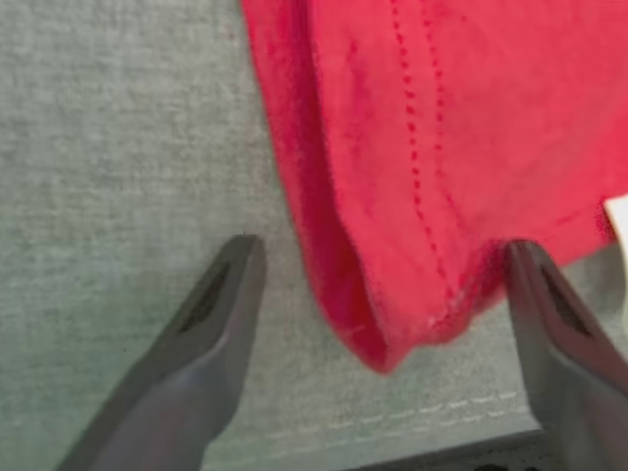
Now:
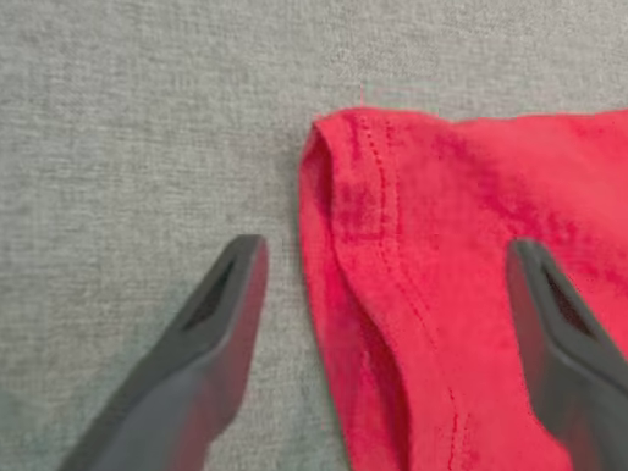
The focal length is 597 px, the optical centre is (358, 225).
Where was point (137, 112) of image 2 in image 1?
out of view
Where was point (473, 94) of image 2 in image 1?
out of view
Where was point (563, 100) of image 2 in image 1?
out of view
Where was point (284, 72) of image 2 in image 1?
out of view
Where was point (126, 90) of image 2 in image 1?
out of view
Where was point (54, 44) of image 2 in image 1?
out of view
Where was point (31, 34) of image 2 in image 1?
out of view
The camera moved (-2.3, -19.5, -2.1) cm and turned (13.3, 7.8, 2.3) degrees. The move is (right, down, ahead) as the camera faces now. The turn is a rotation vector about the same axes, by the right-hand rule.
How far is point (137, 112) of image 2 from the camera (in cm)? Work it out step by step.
Same point in image 1: out of view, so can't triangulate
Estimated depth ≈ 13.7 cm
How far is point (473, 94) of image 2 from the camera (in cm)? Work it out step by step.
Same point in image 1: out of view, so can't triangulate
Estimated depth ≈ 18.8 cm
